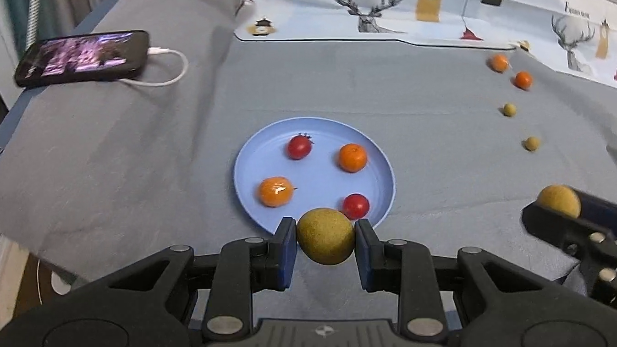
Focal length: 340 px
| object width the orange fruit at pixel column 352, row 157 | 3.8 cm |
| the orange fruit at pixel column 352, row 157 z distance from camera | 44.5 cm |
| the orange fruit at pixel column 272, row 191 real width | 4.1 cm |
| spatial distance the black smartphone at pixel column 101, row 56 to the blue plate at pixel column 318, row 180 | 30.4 cm |
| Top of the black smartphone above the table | 19.7 cm |
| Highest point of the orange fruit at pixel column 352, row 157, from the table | 3.3 cm |
